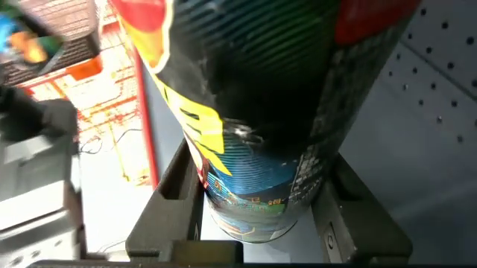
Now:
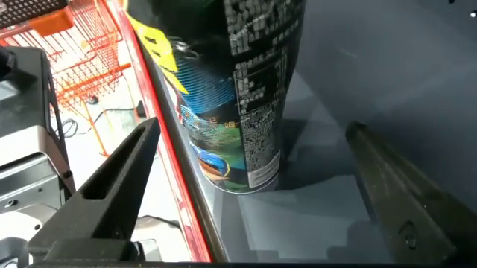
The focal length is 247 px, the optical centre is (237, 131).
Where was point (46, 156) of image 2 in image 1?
[67, 211]
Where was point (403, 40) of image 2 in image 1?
[390, 150]
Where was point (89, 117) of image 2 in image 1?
[113, 136]
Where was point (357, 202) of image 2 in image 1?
out of view
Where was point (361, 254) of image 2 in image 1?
out of view
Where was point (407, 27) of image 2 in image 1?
[396, 135]
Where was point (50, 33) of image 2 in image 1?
[84, 77]
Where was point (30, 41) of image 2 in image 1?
[65, 84]
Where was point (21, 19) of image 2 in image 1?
[60, 67]
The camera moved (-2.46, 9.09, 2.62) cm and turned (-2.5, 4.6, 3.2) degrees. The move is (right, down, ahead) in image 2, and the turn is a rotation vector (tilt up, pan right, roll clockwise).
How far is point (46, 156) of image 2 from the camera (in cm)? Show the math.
Match in image 1: (67, 211)
Lens distortion: small
Without the rotation = (67, 211) rotated by (2.5, -4.6, -3.2) degrees = (44, 214)
Disparity in y = 214 - 156 = 58 px
Pixels from centre = 214 - 131 = 83 px
Depth = (focal length * move down - pixels from centre * move ahead) / disparity = (247 * 9.09 - 83 * 2.62) / 58 = (2245.23 - 217.46) / 58 = 2027.77 / 58 = 35.0 cm
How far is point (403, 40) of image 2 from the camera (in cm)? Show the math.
Match in image 1: (390, 150)
Lens distortion: small
Without the rotation = (390, 150) rotated by (2.5, -4.6, -3.2) degrees = (364, 131)
Disparity in y = 131 - 40 = 91 px
Pixels from centre = 131 - 131 = 0 px
Depth = (focal length * move down - pixels from centre * move ahead) / disparity = (247 * 9.09 - 0 * 2.62) / 91 = (2245.23 - 0) / 91 = 2245.23 / 91 = 24.7 cm
